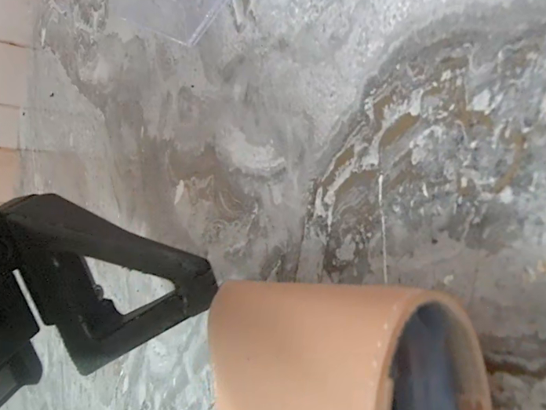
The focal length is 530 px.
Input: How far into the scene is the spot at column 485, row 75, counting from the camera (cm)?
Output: It's about 11.0 cm away.
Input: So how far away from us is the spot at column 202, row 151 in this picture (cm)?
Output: About 23.6 cm from the camera.
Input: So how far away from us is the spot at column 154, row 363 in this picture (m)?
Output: Close to 0.272 m.
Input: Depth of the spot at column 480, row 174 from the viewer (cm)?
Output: Roughly 11.0 cm from the viewpoint.
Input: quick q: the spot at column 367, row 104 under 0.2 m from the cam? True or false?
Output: True
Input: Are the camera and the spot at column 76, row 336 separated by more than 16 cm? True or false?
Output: True
